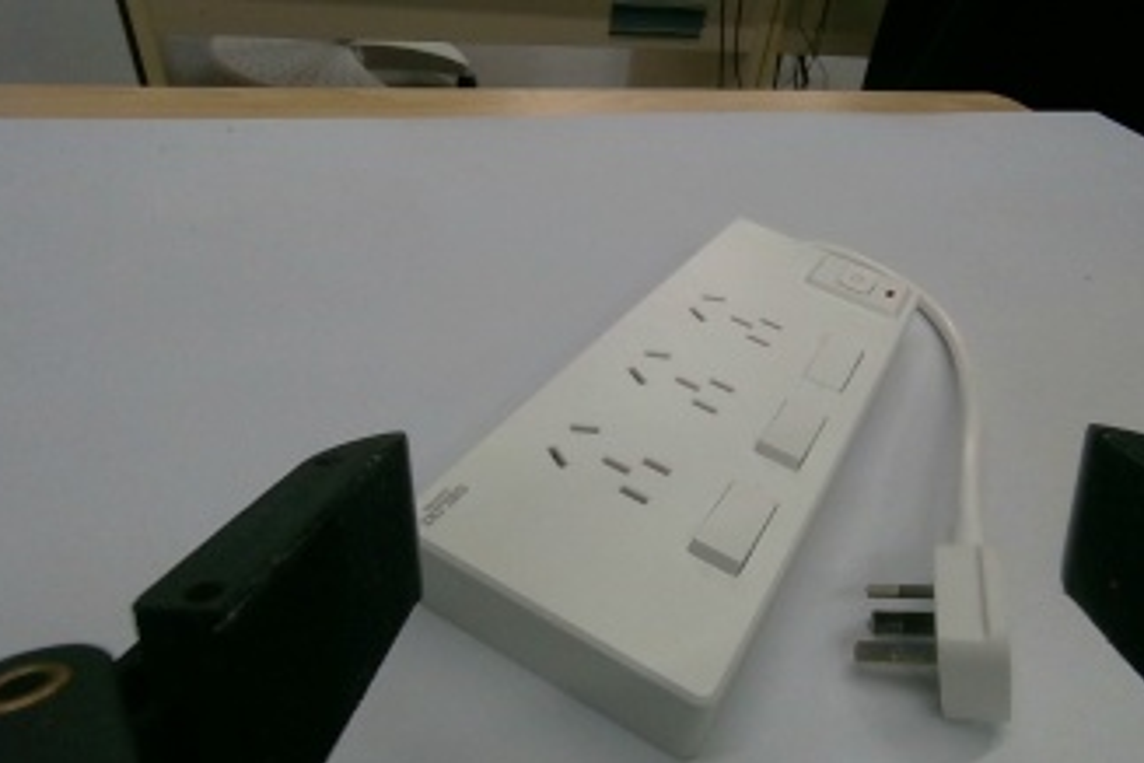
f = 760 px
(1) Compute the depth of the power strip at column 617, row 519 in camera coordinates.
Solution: 191 millimetres.
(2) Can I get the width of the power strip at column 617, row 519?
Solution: 84 millimetres.
